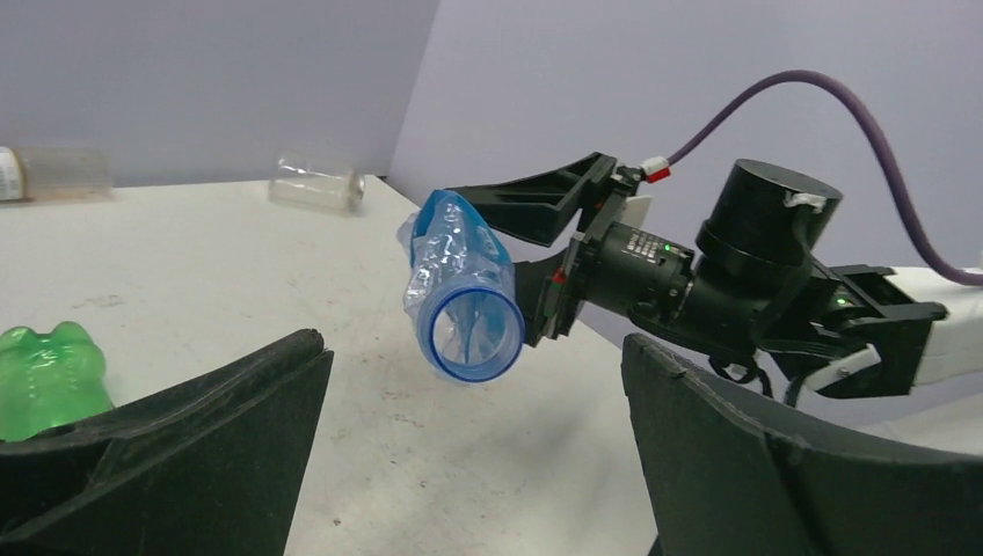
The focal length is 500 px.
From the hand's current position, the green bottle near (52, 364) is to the left.
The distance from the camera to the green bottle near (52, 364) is 31.5 centimeters.
